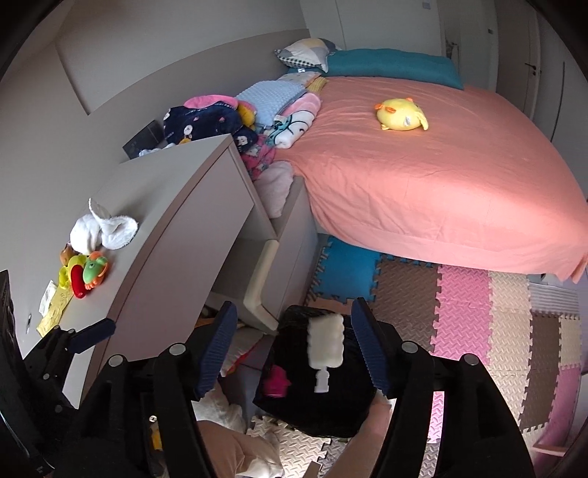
The spot at pixel [407, 275] lies at roughly 884 millimeters from the camera.
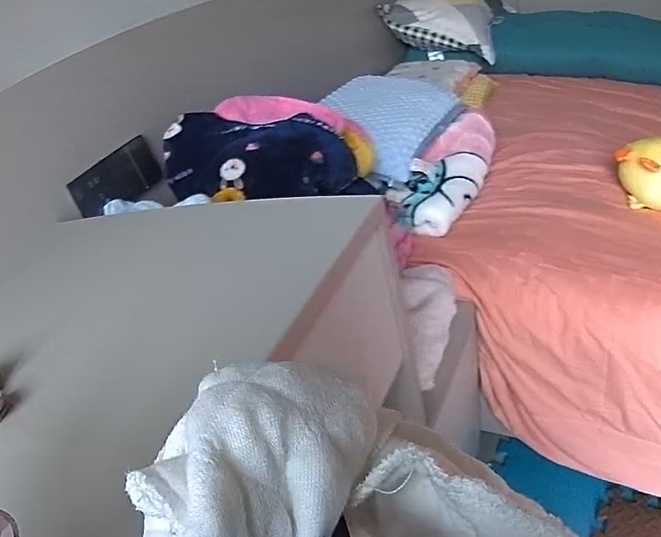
The spot at pixel [81, 39] lies at roughly 686 millimeters from the camera.
